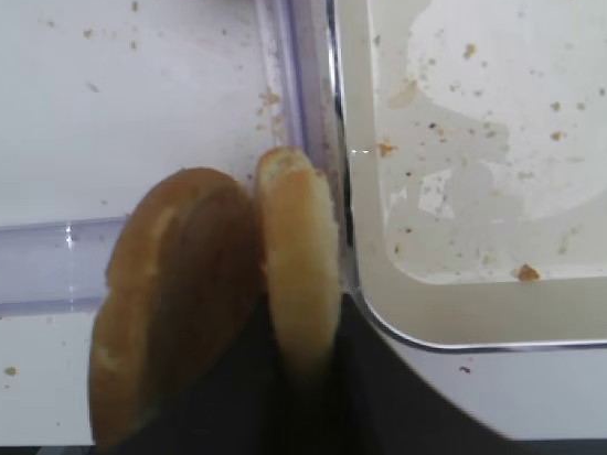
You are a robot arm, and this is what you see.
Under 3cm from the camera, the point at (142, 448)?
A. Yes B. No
B. No
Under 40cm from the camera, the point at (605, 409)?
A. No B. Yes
B. Yes
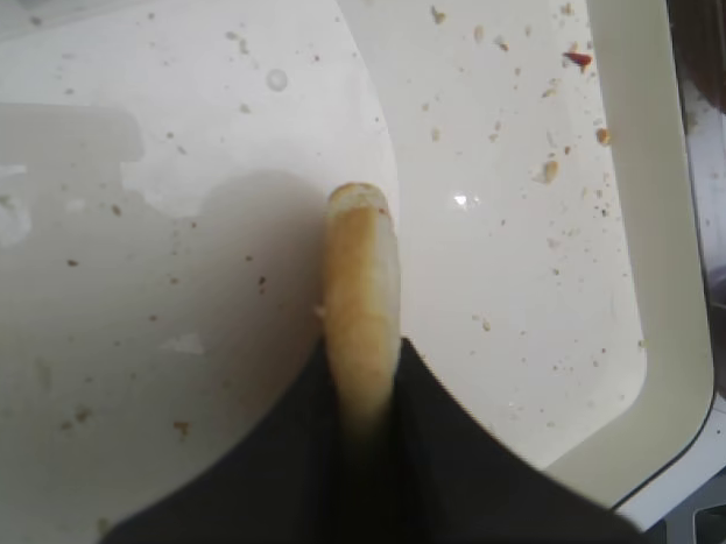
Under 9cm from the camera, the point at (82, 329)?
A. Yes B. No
B. No
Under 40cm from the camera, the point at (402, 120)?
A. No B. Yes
B. Yes
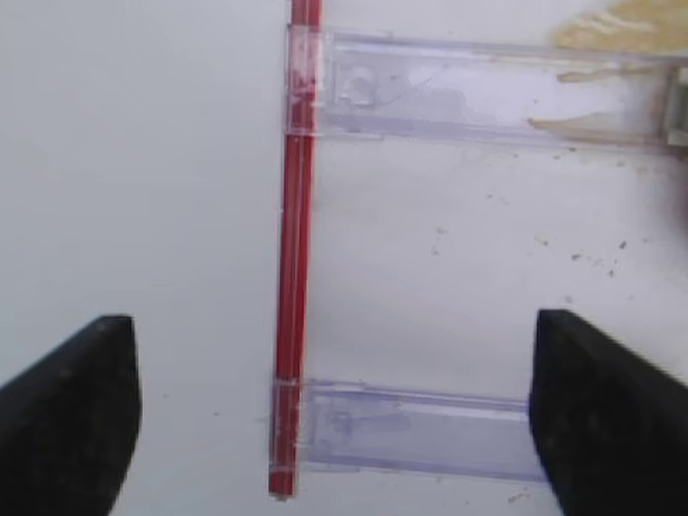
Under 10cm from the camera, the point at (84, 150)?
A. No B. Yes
A. No
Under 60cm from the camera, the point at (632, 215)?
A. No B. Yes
B. Yes
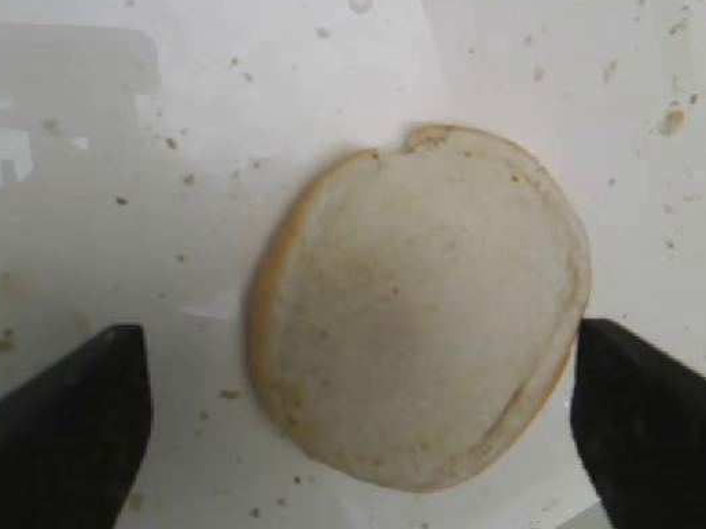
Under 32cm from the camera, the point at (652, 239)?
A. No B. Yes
B. Yes
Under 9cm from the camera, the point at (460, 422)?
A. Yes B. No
B. No
